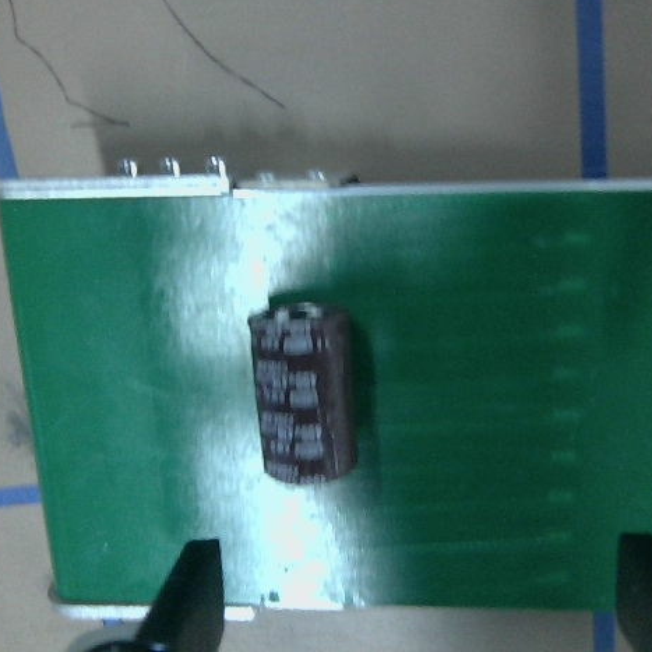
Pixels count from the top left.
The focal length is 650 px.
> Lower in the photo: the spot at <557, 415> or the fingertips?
the fingertips
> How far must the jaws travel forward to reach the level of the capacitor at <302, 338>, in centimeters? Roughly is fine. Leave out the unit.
5
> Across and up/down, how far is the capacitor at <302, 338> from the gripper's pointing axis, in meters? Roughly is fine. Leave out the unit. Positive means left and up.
0.03, 0.05
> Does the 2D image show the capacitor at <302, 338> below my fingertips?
no
